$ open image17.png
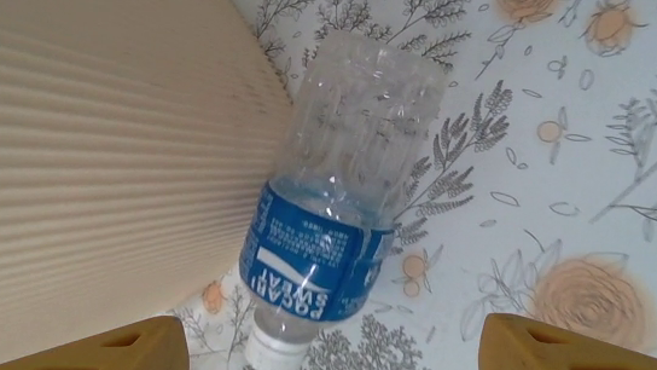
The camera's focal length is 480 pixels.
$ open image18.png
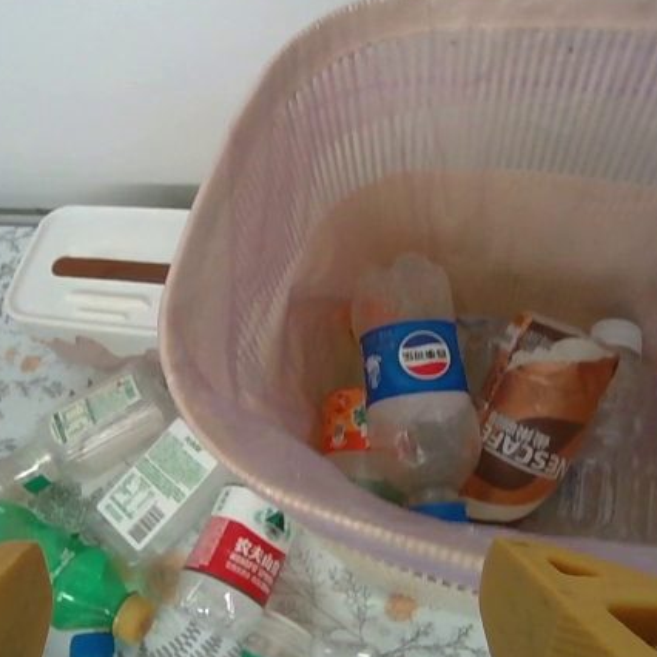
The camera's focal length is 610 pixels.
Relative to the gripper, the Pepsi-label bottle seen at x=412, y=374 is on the right.
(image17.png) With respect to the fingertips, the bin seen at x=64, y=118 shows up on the left side of the frame.
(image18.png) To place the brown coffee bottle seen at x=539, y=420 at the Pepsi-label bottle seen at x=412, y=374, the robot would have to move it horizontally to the left in the image.
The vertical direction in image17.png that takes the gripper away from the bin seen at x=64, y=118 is down.
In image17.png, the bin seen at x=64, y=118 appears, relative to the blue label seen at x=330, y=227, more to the left.
